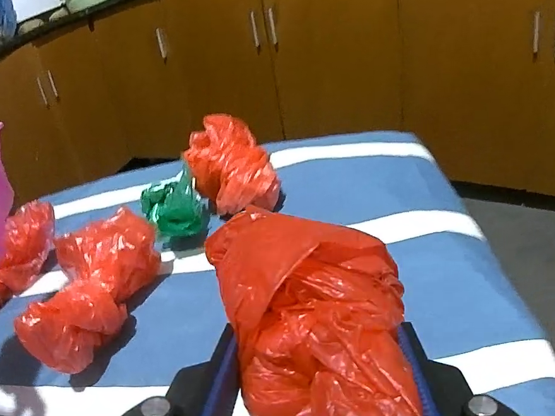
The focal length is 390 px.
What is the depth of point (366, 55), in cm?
94.6
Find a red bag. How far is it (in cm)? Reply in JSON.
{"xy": [64, 329], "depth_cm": 19.9}
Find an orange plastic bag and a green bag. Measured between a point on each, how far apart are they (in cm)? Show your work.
Orange plastic bag: pixel (313, 295), depth ≈ 11.1 cm
Green bag: pixel (172, 204), depth ≈ 30.3 cm
Offset across the image ≈ 12.7 cm
Depth offset = 30.3 - 11.1 = 19.2 cm
Straight-line distance = sqrt(offset across the image^2 + depth offset^2) = sqrt(12.7^2 + 19.2^2) = 23.0 cm
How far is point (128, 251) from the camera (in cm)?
25.7
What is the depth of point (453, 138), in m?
1.015
